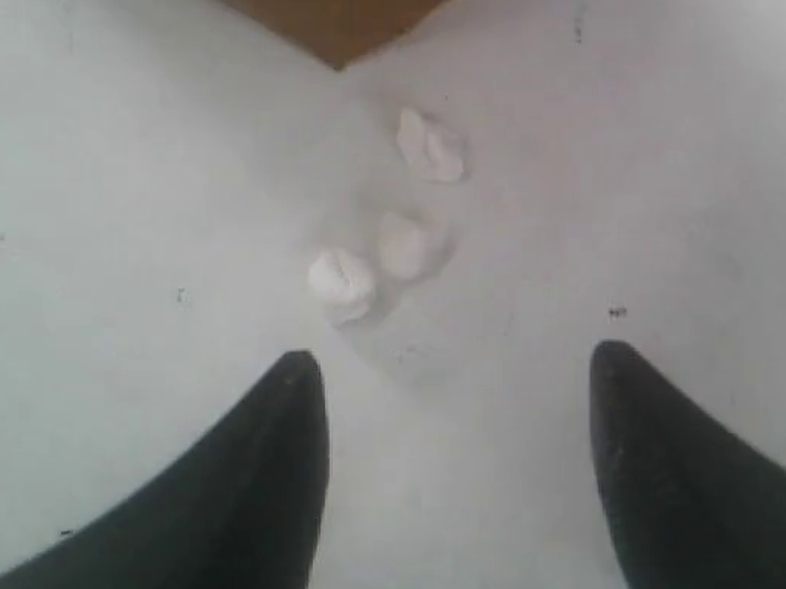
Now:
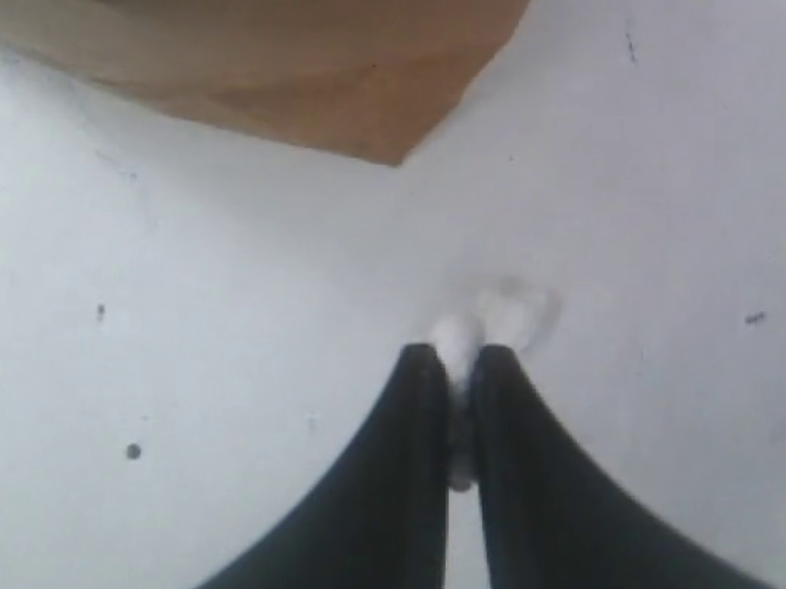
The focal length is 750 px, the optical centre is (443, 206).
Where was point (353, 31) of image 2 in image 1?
out of view
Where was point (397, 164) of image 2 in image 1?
[339, 68]
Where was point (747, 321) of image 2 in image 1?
[610, 312]
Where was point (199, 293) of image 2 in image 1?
[98, 132]
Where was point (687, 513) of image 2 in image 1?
[511, 466]
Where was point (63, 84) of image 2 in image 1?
out of view
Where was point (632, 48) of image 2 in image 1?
[582, 37]
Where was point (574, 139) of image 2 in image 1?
[508, 102]
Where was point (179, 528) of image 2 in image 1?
[10, 361]
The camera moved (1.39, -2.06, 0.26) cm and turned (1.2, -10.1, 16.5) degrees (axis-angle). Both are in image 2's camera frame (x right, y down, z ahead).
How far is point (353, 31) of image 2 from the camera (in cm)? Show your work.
Match in image 1: out of view, so can't triangulate
Depth by eye ≈ 17.2 cm
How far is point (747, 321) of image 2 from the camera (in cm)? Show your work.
Match in image 1: (610, 312)
Lens distortion: small
Without the rotation = (610, 312) rotated by (-1.2, 10.1, -16.5) degrees = (783, 260)
Parallax in y = 260 - 321 = -61 px
Pixels from centre = 260 - 206 = 54 px
Depth = (focal length × move down - pixels from centre × move ahead) / parallax = (750 × (-2.06) - 54 × 0.26) / (-61) = (-1545 - 14.04) / (-61) = -1559.04 / (-61) = 25.6 cm
